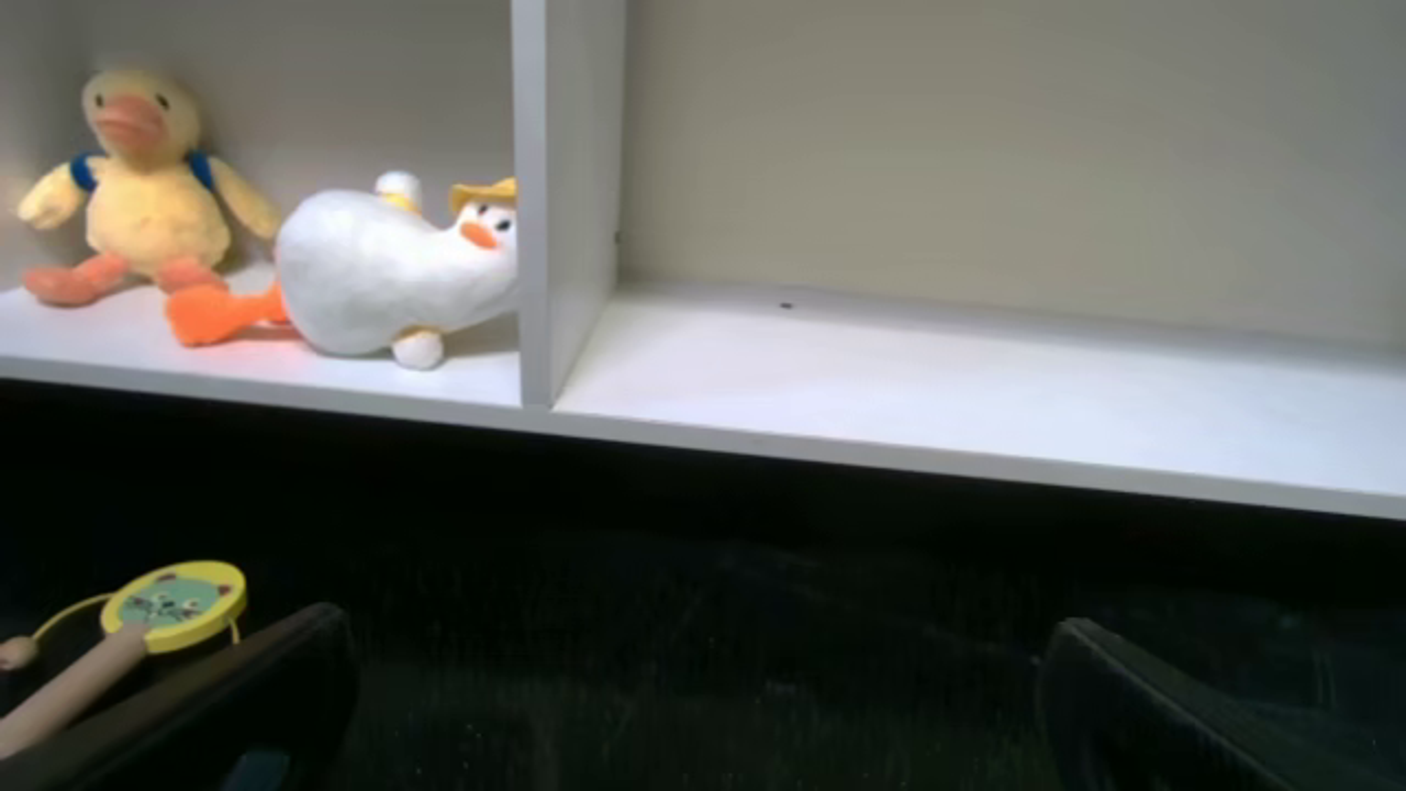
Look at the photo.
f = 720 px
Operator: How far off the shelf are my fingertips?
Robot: Approx. 8.5 centimeters.
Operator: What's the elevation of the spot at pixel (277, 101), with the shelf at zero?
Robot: Approx. 9.0 centimeters.
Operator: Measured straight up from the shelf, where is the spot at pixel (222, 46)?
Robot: Approx. 11.7 centimeters.
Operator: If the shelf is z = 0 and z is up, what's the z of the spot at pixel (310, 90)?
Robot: Approx. 9.8 centimeters.
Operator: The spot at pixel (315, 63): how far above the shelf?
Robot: Approx. 11.3 centimeters.
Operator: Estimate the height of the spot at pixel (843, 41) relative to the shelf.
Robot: Approx. 14.6 centimeters.
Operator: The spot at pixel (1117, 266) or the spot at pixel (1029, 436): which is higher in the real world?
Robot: The spot at pixel (1117, 266).
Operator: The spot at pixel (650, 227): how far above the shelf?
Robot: Approx. 3.1 centimeters.
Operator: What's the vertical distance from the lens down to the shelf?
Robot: Approx. 16.0 centimeters.
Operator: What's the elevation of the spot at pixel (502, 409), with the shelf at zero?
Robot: Approx. 0.0 centimeters.
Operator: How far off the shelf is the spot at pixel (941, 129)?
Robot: Approx. 10.6 centimeters.
